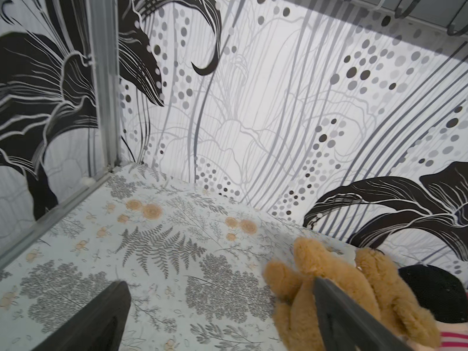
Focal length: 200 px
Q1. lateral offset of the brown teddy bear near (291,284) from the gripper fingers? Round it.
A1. right 0.12 m

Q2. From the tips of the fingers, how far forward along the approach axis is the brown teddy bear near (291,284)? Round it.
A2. 0.16 m

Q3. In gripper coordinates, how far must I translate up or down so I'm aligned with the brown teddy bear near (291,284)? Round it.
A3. down 0.21 m

